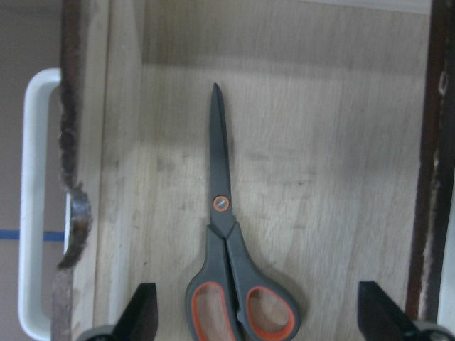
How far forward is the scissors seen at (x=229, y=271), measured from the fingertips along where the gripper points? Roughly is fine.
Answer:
7cm in the pointing direction.
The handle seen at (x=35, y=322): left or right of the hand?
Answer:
Left!
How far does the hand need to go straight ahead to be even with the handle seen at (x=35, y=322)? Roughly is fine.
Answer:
About 4cm.
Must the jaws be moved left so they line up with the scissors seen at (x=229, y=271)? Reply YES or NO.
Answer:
YES.
